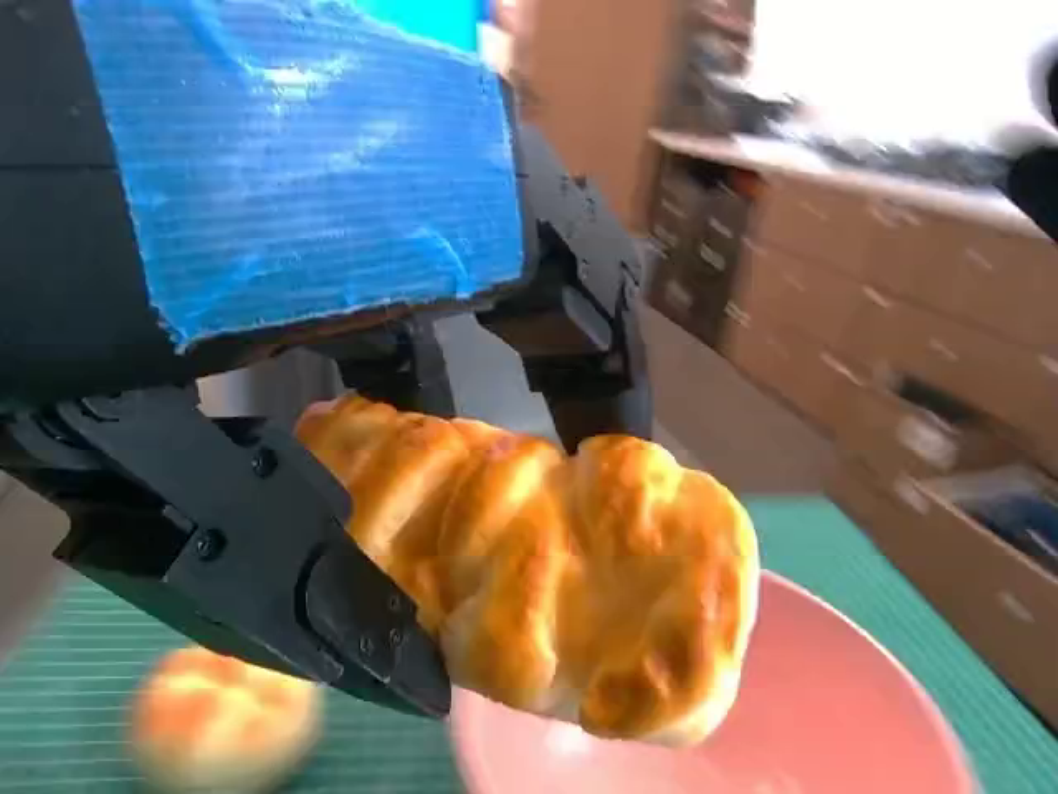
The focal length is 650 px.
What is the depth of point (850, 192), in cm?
211.8
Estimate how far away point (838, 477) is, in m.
1.771
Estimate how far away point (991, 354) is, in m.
1.655
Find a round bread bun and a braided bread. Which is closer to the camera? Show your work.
Round bread bun: at (222, 723), depth ≈ 27.6 cm
Braided bread: at (582, 586), depth ≈ 10.4 cm
Compare the depths: 10.4 < 27.6
Closer: braided bread
